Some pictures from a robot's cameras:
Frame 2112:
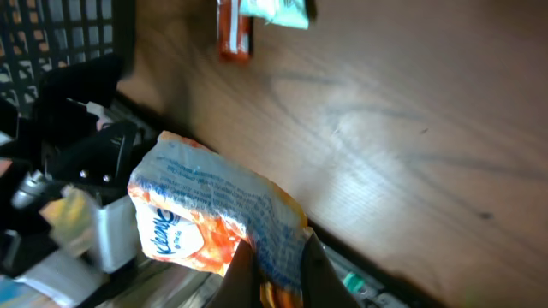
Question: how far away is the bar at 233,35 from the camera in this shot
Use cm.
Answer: 33.1 cm

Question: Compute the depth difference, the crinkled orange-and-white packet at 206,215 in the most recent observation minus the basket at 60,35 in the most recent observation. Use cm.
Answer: -28.5 cm

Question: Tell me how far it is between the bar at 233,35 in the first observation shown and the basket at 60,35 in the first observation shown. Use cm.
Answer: 23.4 cm

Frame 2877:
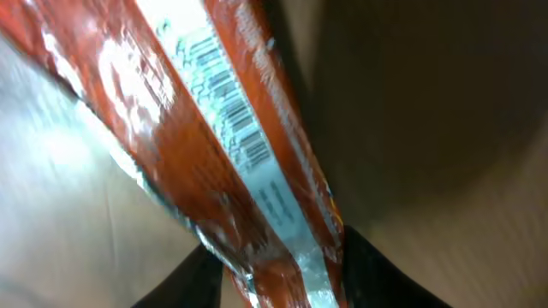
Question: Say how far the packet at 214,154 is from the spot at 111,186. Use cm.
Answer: 4.1 cm

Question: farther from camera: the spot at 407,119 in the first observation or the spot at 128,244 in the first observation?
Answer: The spot at 128,244 in the first observation

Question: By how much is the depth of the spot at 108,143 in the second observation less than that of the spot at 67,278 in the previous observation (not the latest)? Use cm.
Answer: 35.5 cm

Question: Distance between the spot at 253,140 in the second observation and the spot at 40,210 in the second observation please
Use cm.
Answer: 7.1 cm

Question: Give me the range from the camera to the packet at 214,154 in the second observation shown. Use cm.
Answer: 6.6 cm

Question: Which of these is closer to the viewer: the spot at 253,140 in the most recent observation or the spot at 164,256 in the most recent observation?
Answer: The spot at 253,140 in the most recent observation

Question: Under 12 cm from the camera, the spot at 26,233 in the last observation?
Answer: Yes

